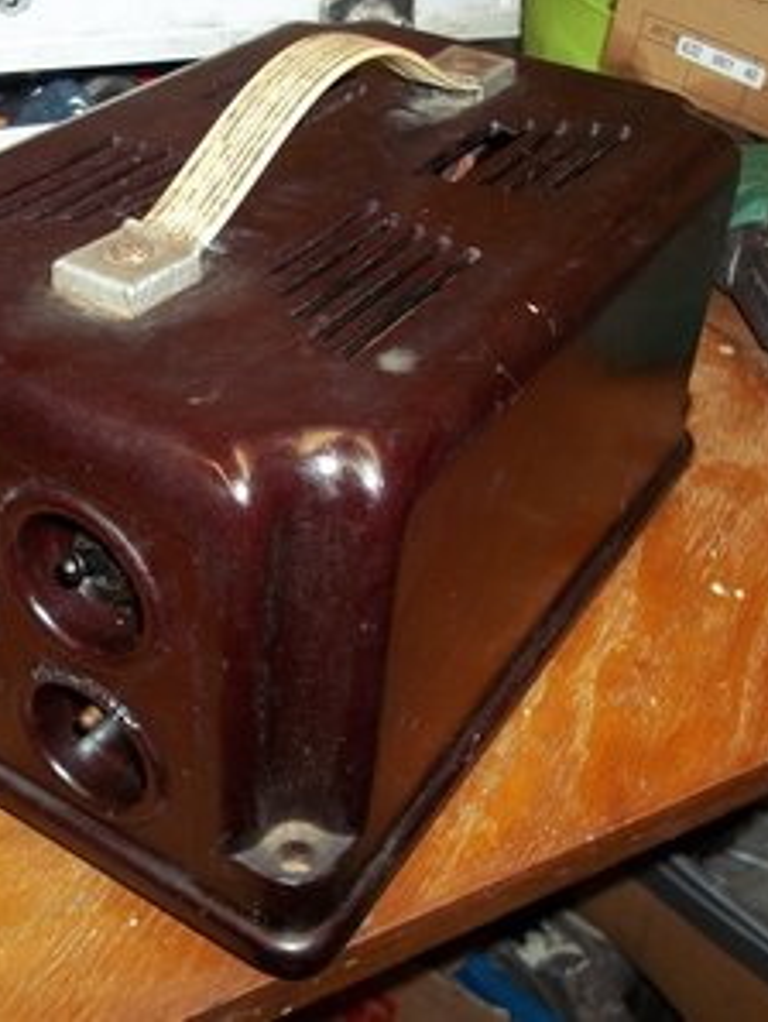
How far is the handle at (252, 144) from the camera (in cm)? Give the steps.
Opposite edges: (52, 291), (414, 51)
Real size ~ 12.5 cm
Size in pixels = sqrt((414 - 52)**2 + (291 - 51)**2) = 434 px
Focal length ~ 1270 px
Distance from the camera = focal length * real size / size in pixels = 1270 * 12.5 / 434 = 36.6 cm
